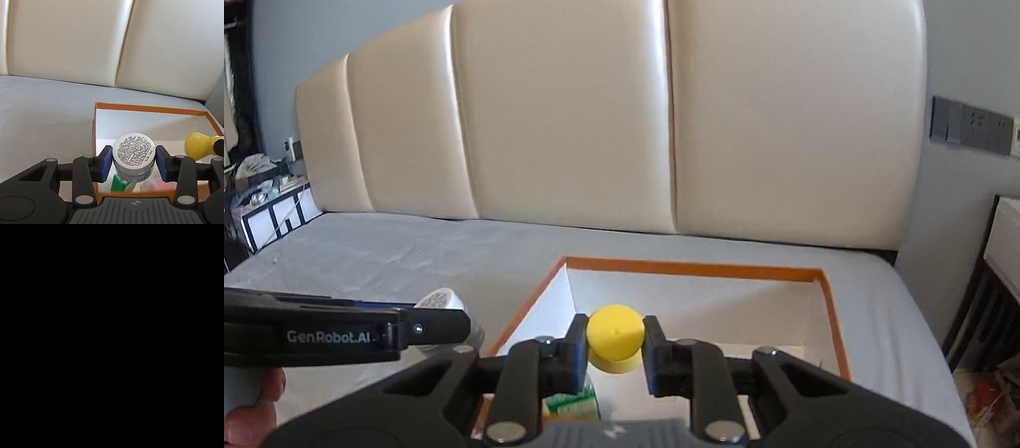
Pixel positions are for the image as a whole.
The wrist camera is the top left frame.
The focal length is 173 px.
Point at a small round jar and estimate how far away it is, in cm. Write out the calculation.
Location: (134, 157)
Edge pixels: (113, 157), (154, 158)
Apparent span = sqrt((154 - 113)^2 + (158 - 157)^2) = 41 px
Physical span: about 3.3 cm
Depth = focal length * physical span / apparent span = 173 * 3.3 / 41 = 13.9 cm
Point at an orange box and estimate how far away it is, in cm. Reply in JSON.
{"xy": [151, 109], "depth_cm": 39.0}
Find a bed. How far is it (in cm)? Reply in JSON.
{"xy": [7, 115], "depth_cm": 39.8}
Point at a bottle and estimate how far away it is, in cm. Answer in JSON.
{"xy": [199, 145], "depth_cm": 19.7}
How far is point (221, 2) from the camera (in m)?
0.504
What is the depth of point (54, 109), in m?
0.475
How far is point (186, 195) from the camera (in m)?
0.060
